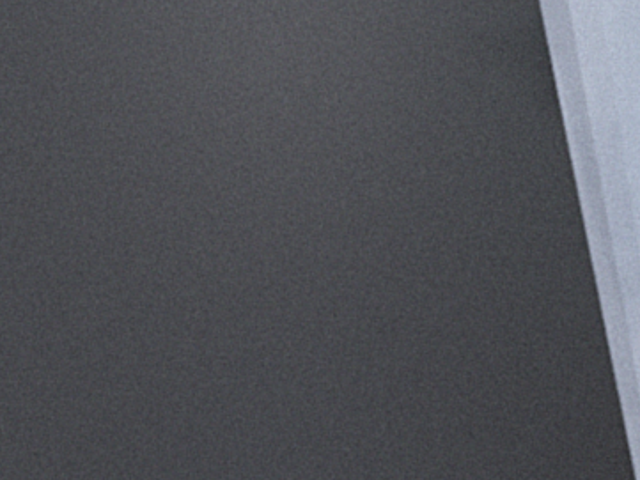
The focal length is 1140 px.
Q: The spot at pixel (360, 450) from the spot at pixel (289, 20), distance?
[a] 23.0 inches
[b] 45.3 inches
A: [a]
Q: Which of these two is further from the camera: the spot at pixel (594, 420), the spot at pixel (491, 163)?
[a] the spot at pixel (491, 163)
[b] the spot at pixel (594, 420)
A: [b]
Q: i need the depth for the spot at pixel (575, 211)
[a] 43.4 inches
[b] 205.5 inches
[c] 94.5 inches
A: [a]
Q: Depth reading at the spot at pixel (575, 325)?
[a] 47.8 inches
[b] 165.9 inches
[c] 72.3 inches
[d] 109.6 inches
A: [a]
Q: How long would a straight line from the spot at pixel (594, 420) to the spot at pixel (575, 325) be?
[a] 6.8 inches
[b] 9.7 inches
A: [a]
